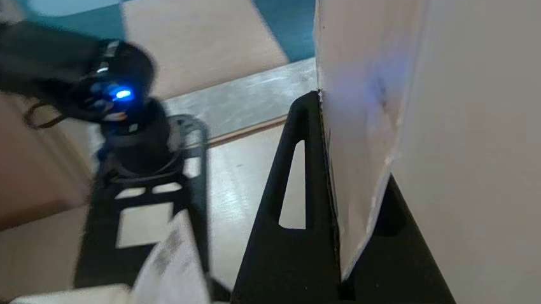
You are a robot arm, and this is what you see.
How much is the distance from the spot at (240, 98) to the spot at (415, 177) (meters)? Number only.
0.632
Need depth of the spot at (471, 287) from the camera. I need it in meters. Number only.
0.684
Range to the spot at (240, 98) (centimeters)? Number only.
133.1
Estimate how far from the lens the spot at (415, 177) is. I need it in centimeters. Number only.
93.5
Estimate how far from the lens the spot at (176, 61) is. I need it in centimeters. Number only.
147.7
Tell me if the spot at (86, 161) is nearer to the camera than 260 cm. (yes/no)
Yes
